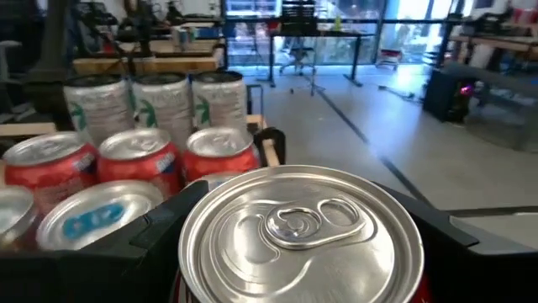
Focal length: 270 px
Relative to my fingertips, how far to the side is the Coca-Cola can at (x=19, y=221)?
Options: 13.4 centimetres to the left | 13.4 centimetres to the right
13.4 centimetres to the left
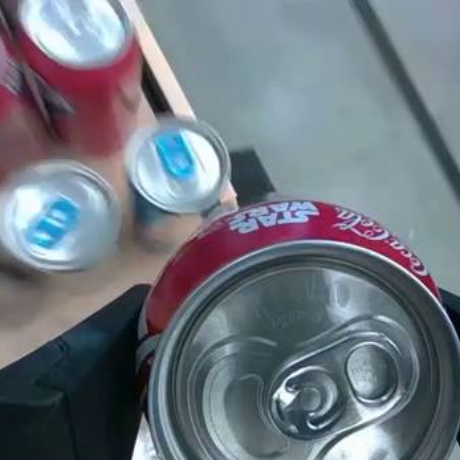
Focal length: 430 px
Relative to my fingertips, how far to the side is the red can at (x=82, y=55)?
Options: 10.8 centimetres to the right | 10.8 centimetres to the left
10.8 centimetres to the left
